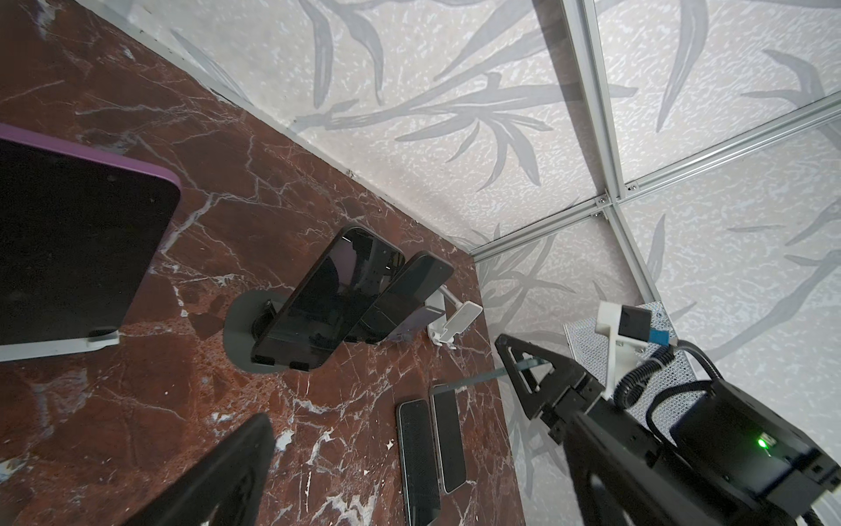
Q: Tell me whether the jaws would still fall short of the purple-edged phone at (68, 250) once pushed 2 inches along their axis. (Y/N)
A: Y
Q: Which way is the purple-edged phone at (68, 250), left or right of the gripper jaws?
A: left
